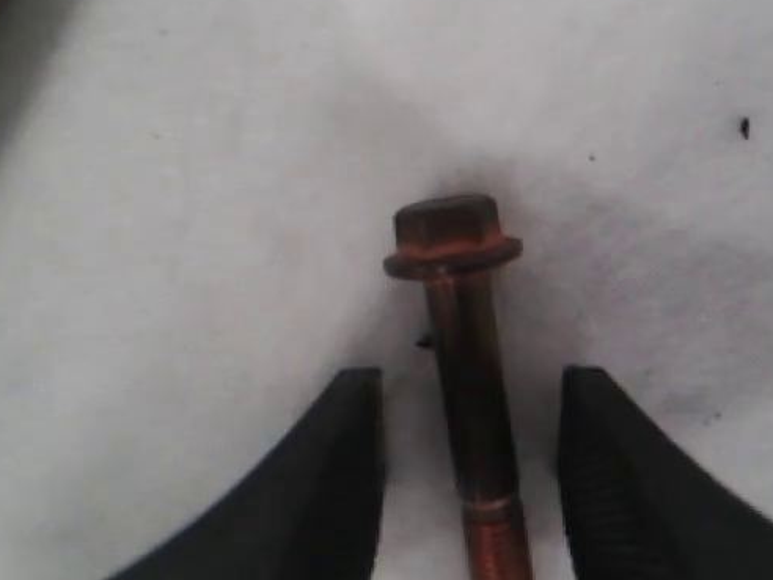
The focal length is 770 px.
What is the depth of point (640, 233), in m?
0.12
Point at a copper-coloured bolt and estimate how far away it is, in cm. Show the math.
Position in the image: (461, 349)
Edges: (450, 197), (467, 557)
Apparent size = √((467 - 450)² + (557 - 197)²) = 360 px
Actual size ≈ 5.4 cm
Depth = focal length × actual size / apparent size = 770 × 5.4 / 360 = 11.6 cm
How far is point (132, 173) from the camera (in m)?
0.12
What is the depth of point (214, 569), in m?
0.07
